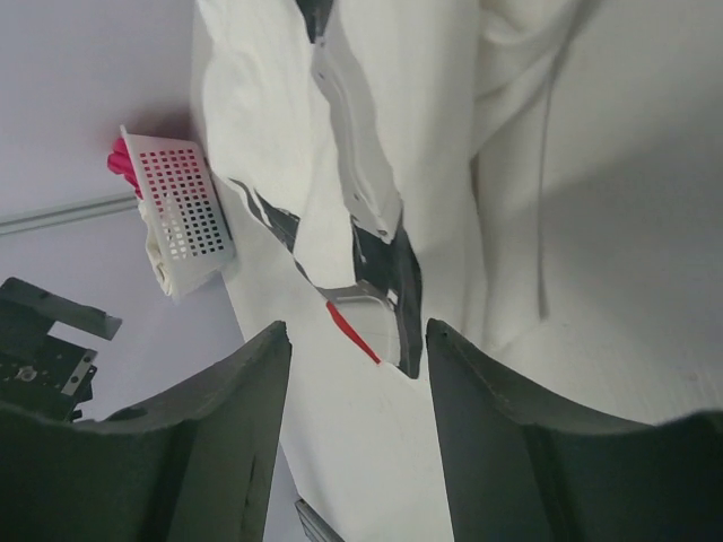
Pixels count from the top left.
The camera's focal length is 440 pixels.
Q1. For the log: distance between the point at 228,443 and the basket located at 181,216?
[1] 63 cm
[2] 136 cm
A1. 1

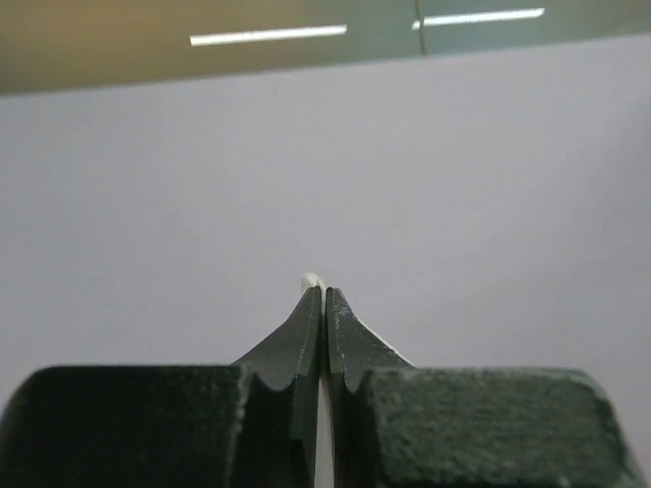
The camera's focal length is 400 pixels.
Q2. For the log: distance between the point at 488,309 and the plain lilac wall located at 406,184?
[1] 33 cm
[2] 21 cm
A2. 2

